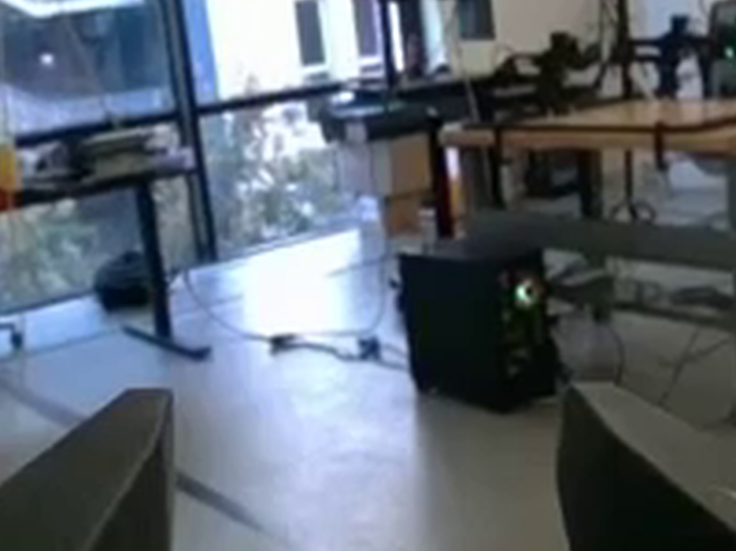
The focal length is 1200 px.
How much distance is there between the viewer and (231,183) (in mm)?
5760

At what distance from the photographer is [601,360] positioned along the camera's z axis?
435.3cm

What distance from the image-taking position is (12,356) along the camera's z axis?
5.218 m

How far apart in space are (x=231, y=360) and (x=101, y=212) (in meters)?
0.963

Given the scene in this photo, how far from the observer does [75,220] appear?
17.448 feet

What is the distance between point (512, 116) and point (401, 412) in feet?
4.066

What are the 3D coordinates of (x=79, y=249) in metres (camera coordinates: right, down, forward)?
(-1.300, -0.117, 5.339)

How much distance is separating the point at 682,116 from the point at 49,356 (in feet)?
9.510

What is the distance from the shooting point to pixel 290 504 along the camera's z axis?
350.8 centimetres

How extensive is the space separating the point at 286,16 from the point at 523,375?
2.430 m

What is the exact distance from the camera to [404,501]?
3468mm

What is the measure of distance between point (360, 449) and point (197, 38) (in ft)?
8.259

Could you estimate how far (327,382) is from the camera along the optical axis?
4.671m

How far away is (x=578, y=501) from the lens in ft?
0.341

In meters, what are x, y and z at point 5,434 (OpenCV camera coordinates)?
(-1.315, 0.574, 4.289)

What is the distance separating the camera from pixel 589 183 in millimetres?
4267

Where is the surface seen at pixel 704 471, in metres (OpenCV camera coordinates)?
(0.024, 0.014, 0.089)

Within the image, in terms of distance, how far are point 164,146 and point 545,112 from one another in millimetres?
1911
